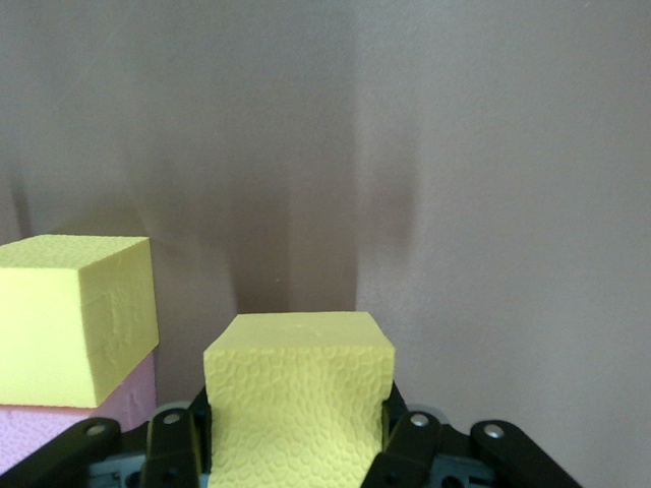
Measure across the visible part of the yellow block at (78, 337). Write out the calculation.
Physical size ≈ 8.4 cm
Opposite edges: (78, 236), (78, 406)
Size in pixels = 406 − 236 = 170 px
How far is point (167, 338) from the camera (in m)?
0.225
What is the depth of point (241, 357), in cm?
11.9
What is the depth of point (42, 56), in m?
0.191
